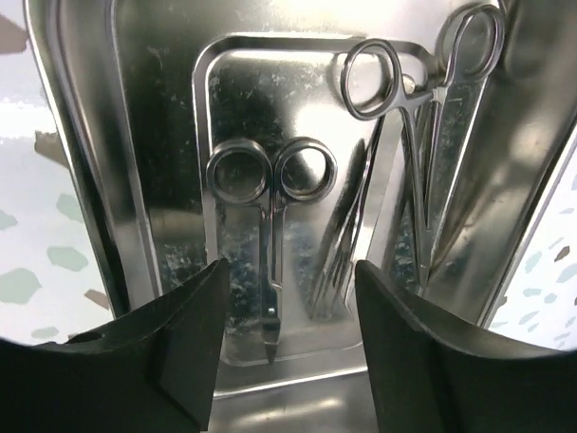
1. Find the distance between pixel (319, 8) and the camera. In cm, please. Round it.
13
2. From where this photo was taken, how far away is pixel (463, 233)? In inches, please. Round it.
8
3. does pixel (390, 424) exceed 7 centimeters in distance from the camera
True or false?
True.
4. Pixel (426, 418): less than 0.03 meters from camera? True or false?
False.
